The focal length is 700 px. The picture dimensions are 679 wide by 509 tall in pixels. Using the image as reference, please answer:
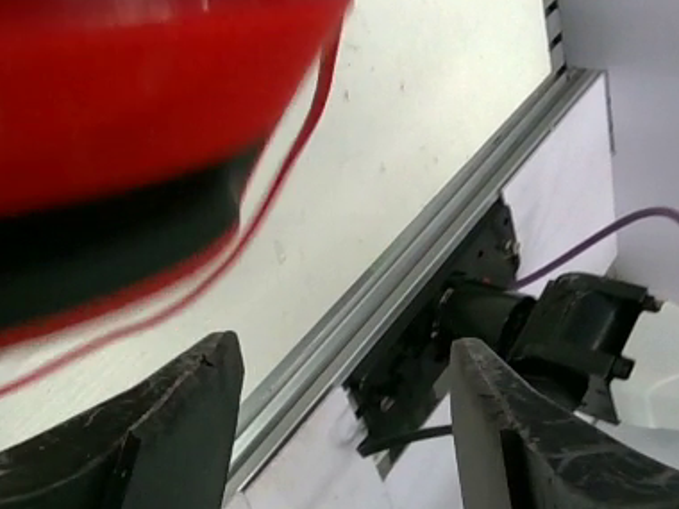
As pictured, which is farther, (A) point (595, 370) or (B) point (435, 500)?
(B) point (435, 500)

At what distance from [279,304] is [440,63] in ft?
0.631

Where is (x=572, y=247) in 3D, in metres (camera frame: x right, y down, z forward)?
(0.228, -0.007, 0.676)

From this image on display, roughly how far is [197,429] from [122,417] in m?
0.019

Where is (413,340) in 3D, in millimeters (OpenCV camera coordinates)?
(52, 60, 484)

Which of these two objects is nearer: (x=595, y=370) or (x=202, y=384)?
(x=202, y=384)

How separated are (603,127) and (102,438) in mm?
661

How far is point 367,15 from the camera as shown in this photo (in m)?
0.395

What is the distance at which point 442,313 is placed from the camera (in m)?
0.494

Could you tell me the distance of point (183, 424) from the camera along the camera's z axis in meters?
0.107

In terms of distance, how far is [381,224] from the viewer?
443 millimetres

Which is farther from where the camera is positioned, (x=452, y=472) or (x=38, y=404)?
(x=452, y=472)

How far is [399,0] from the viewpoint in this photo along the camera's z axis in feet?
1.355

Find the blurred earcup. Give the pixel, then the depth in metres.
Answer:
(45, 72), 0.043 metres

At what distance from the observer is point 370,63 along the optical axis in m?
0.405

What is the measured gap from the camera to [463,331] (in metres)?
0.482

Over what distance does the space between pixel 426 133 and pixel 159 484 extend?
1.280ft

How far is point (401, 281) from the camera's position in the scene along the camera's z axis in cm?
47.7
